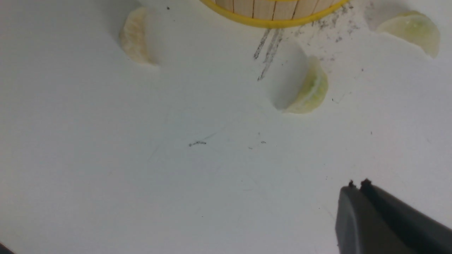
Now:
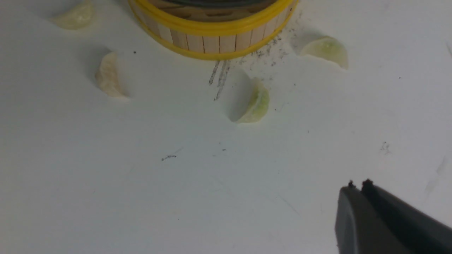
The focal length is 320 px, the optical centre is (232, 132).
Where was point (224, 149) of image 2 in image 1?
[262, 142]
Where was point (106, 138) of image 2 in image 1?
[127, 112]
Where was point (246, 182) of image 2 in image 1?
[284, 186]
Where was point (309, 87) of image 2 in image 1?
[380, 75]
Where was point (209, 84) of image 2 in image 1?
[254, 58]
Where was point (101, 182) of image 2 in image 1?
[118, 163]
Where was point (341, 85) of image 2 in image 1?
[423, 77]
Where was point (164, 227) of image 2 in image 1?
[184, 224]
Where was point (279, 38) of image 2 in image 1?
[351, 6]
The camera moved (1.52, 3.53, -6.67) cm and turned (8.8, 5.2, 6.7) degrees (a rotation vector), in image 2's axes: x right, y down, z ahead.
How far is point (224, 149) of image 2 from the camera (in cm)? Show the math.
In image 1: (262, 142)
Lens distortion: small
Without the rotation = (262, 142) rotated by (-8.8, -5.2, -6.7) degrees = (237, 190)
Parallax in y = 190 - 149 = 41 px
Pixels from centre = 190 - 132 = 58 px
Depth = (focal length * move down - pixels from centre * move ahead) / parallax = (320 * 3.53 - 58 * (-6.67)) / 41 = (1129.6 - (-386.86)) / 41 = 1516.46 / 41 = 37.0 cm
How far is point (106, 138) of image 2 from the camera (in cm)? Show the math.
In image 1: (127, 112)
Lens distortion: small
Without the rotation = (127, 112) rotated by (-8.8, -5.2, -6.7) degrees = (94, 176)
Parallax in y = 176 - 138 = 38 px
Pixels from centre = 176 - 132 = 44 px
Depth = (focal length * move down - pixels from centre * move ahead) / parallax = (320 * 3.53 - 44 * (-6.67)) / 38 = (1129.6 - (-293.48)) / 38 = 1423.08 / 38 = 37.4 cm
